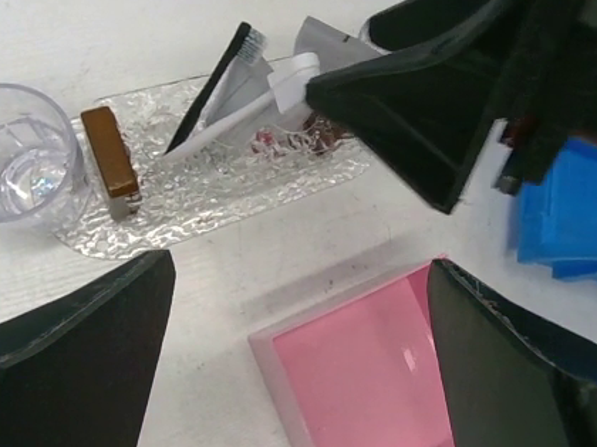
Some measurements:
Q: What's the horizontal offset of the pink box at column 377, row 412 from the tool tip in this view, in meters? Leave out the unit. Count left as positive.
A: -0.052
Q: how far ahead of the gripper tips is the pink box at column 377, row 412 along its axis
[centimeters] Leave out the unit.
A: 7.0
